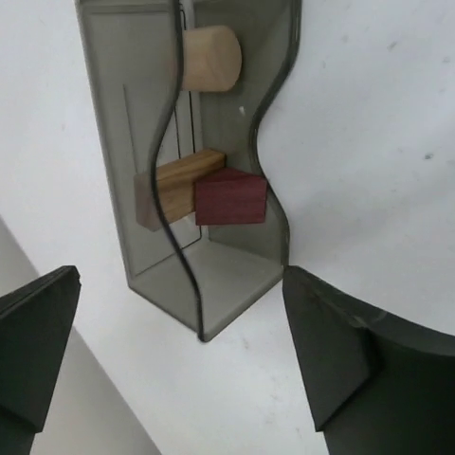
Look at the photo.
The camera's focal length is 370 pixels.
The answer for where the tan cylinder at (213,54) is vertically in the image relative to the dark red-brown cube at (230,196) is up.
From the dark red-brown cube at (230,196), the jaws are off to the left as seen in the photo.
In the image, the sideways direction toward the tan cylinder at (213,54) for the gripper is right.
